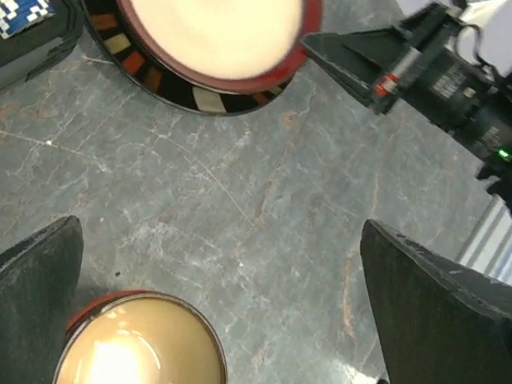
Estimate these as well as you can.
From the dark plate at <156, 79>, the jaws are off to the right as seen in the photo.
The answer for where the dark plate at <156, 79> is vertically in the image relative to the tan bowl at <140, 372> is up.
Side of the tan bowl at <140, 372> the gripper is on (as seen in the image): right
